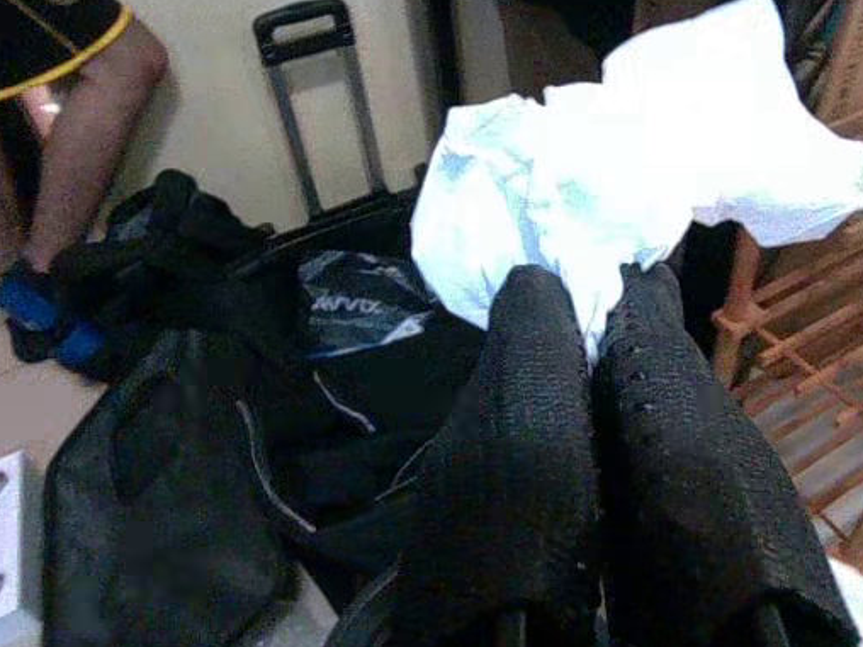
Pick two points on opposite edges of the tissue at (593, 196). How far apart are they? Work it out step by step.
Physical span ≈ 7.1 cm
Edge pixels: (427, 284), (796, 90)
Span in the image = √((796 − 427)² + (284 − 90)²) = 417 px
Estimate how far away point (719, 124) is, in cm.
11.4
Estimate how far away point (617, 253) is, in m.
0.096
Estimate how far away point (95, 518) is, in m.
0.808
